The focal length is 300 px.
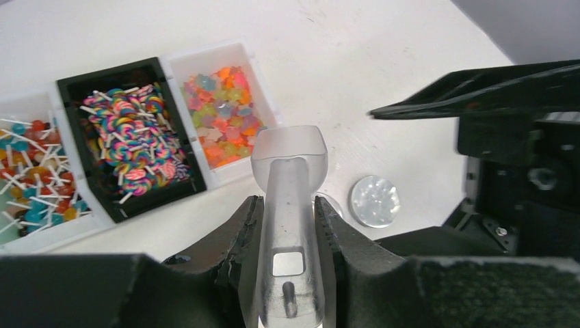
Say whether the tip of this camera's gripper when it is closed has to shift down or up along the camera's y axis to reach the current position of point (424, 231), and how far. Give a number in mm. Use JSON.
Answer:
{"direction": "down", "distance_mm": 32}

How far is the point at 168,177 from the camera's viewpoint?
1.329 feet

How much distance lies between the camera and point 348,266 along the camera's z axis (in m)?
0.064

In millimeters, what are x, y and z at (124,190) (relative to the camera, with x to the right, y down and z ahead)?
(-218, 30, 380)

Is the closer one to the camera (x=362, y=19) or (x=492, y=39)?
(x=362, y=19)

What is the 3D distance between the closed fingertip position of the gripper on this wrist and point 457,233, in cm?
15.2

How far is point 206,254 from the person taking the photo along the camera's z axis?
0.076 metres

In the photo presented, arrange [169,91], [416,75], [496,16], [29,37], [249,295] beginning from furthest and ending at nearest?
[496,16] → [416,75] → [29,37] → [169,91] → [249,295]

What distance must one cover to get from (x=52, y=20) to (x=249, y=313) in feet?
1.863

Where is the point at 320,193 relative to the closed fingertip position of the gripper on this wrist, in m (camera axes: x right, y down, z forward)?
(0.042, 0.023, 0.314)

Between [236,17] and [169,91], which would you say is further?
[236,17]

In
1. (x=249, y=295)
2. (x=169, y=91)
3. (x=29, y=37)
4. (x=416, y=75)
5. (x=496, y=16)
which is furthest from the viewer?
(x=496, y=16)

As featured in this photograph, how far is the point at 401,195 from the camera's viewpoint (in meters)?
0.488

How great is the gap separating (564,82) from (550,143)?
0.049 meters

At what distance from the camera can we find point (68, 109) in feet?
1.127

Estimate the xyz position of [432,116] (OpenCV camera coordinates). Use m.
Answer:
(0.082, -0.030, 0.175)

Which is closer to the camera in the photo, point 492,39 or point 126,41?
point 126,41

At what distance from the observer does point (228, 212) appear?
0.429 meters

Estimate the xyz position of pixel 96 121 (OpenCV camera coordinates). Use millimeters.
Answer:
(-260, -60, 386)

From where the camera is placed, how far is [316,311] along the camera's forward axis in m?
0.099

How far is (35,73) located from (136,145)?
0.640 feet

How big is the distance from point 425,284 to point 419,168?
1.695 feet

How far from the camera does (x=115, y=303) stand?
0.031 meters

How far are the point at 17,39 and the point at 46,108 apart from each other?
6.10 inches

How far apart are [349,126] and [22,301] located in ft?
1.619

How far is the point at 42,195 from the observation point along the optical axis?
1.175 feet

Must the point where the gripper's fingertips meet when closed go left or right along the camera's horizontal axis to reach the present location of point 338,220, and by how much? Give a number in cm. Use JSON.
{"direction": "right", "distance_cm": 1.8}
